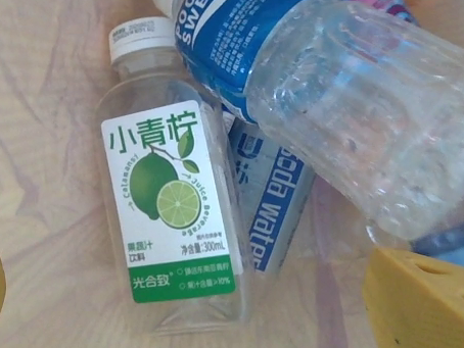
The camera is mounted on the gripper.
> If the Pocari Sweat bottle @ (x=314, y=72) and the lime-label bottle @ (x=167, y=216) swapped places, on which side of the Pocari Sweat bottle @ (x=314, y=72) would the lime-label bottle @ (x=167, y=216) then be in the image, left or right?
Right
> Which way should the Pocari Sweat bottle @ (x=314, y=72) slide to get farther from the centre of the photo, left or right?
Right
> If each object's y is its pixel distance from the top edge of the image, which is farther from zero, the lime-label bottle @ (x=167, y=216) or the Pocari Sweat bottle @ (x=314, y=72)?
The lime-label bottle
